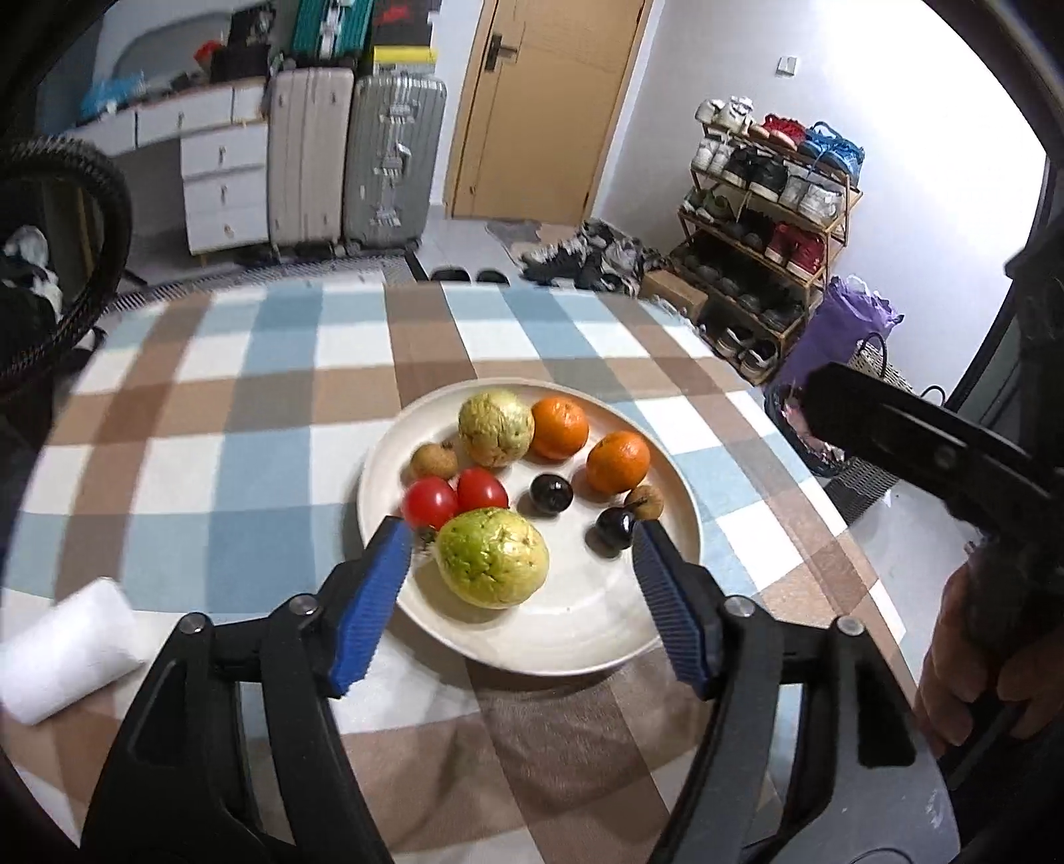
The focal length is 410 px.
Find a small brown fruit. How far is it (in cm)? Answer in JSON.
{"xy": [433, 460], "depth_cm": 24.6}
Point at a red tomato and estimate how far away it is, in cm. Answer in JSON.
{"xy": [478, 487], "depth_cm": 23.6}
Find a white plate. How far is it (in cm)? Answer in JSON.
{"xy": [589, 616], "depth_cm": 22.0}
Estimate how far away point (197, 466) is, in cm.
22.4
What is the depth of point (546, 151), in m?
2.328
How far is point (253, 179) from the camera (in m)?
1.165
